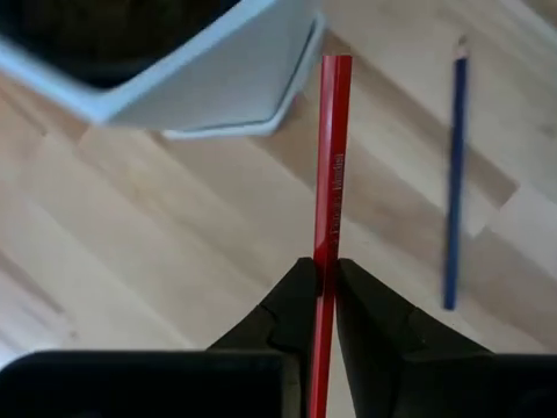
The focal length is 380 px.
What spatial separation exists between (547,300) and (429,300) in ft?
0.243

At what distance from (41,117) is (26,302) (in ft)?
0.438

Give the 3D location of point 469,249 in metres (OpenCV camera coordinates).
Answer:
(0.124, 0.026, 0.237)

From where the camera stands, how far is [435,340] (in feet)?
0.200

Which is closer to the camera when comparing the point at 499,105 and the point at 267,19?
the point at 267,19

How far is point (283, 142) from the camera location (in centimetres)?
25.1

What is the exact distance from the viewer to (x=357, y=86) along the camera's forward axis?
244 millimetres

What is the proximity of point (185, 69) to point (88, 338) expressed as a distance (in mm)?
231

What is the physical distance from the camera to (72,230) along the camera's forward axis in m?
0.273

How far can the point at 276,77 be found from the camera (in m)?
0.170

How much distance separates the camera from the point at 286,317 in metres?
0.069

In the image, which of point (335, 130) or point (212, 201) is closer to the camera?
point (335, 130)

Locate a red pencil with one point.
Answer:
(330,164)

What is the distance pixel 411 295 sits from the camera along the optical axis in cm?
24.2

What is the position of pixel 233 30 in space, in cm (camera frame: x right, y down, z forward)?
(-1.3, -5.3, 11.3)

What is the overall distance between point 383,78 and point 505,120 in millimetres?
82

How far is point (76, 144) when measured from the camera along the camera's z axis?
0.891 feet

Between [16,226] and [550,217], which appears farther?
[16,226]
